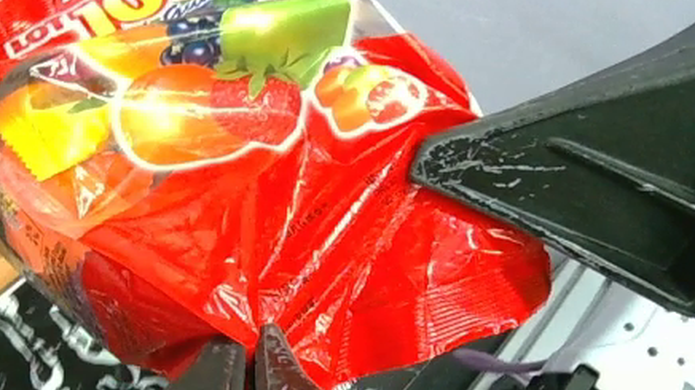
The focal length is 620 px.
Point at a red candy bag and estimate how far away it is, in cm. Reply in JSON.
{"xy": [177, 123], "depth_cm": 15.4}
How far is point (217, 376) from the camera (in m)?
0.103
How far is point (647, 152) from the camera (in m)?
0.148
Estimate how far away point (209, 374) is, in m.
0.104
